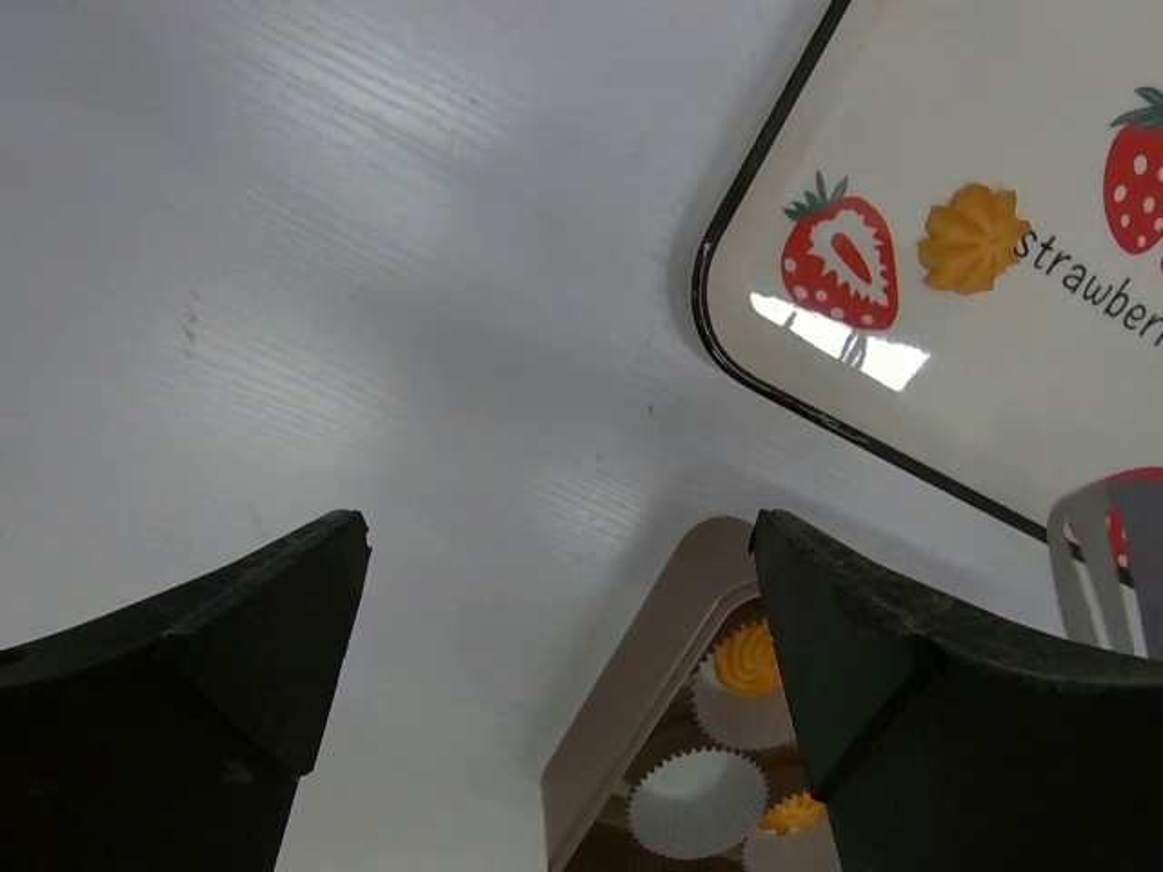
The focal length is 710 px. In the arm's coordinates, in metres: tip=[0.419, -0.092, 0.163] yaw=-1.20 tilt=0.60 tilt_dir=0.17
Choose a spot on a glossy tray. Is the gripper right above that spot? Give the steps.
Glossy tray: pixel (1018, 418)
Spot straight below the gripper: (524, 379)
Error right in the image ≈ 0.220 m
Error up in the image ≈ -0.024 m
Image right, in the arm's axes = (cos(yaw), sin(yaw)) = (cos(-1.20), sin(-1.20)) = (0.362, -0.932)
Image up, in the arm's axes = (-sin(yaw), cos(yaw)) = (0.932, 0.362)
Move = error right × image right + error up × image up = 0.220 × (0.362, -0.932) + (-0.024) × (0.932, 0.362) = (0.057, -0.214) m
New position = tip + move = (0.419, -0.092) + (0.057, -0.214) = (0.476, -0.306) m
Length of the move = √(0.057² + (-0.214)²) = 0.221 m
Lined up (within 0.02 m)? 0.221 ≥ 0.02, so no
